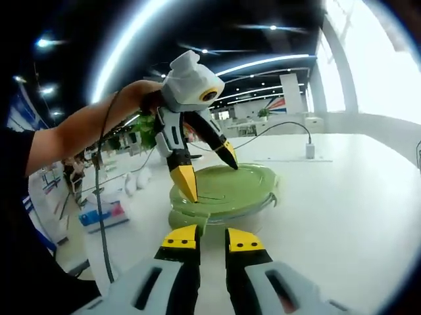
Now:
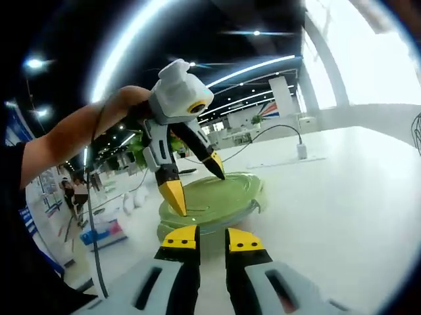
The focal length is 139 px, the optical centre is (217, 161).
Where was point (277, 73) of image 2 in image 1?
[288, 70]
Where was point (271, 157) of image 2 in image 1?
[278, 152]
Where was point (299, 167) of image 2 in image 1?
[307, 166]
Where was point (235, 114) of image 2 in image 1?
[241, 105]
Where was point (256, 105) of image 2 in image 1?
[264, 99]
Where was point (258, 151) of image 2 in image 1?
[266, 144]
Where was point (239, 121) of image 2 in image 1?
[245, 112]
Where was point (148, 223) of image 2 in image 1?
[151, 207]
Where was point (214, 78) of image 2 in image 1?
[225, 67]
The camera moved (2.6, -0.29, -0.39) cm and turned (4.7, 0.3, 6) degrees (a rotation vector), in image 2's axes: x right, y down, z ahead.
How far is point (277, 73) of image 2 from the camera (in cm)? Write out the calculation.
In image 1: (288, 70)
Lens distortion: too large to triangulate
Depth by eye ≈ 387.6 cm
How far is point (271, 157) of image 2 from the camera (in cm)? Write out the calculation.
In image 1: (278, 152)
Lens distortion: small
Without the rotation = (278, 152) rotated by (-4.7, -0.3, -6) degrees = (276, 157)
Shift in x = 276 − 271 = 5 px, too small to triangulate
Depth by eye ≈ 56.4 cm
